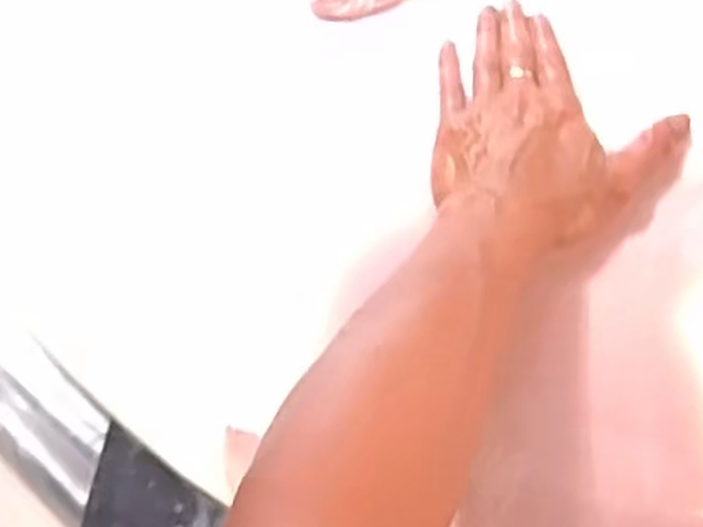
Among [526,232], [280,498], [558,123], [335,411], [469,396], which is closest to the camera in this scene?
[280,498]

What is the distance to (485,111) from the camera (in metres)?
0.505

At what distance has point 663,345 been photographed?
0.459 meters

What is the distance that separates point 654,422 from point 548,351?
64mm

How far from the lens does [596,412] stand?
0.458 metres

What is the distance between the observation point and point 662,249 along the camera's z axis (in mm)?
476

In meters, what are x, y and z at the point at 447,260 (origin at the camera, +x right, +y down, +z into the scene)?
(0.043, -0.001, 0.403)

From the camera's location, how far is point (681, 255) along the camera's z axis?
47.3 cm

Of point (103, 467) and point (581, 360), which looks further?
point (103, 467)

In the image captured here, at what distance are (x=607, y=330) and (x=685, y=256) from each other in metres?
0.058

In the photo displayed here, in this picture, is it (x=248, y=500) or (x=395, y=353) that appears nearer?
(x=248, y=500)

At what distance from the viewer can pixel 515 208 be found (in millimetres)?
443

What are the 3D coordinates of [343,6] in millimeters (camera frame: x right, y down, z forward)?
(-5, -162, 572)

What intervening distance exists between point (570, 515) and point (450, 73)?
261mm

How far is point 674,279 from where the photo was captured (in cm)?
46.7

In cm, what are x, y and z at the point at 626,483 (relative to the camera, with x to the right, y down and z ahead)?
(14.1, 11.3, 45.0)

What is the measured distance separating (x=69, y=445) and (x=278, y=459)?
29.4 centimetres

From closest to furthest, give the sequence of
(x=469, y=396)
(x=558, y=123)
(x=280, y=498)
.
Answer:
(x=280, y=498)
(x=469, y=396)
(x=558, y=123)

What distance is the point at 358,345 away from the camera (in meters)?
0.357

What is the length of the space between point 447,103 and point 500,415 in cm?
18.3

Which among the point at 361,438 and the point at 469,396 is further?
the point at 469,396

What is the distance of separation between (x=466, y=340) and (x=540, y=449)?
0.126 m

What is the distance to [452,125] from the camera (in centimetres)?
50.3
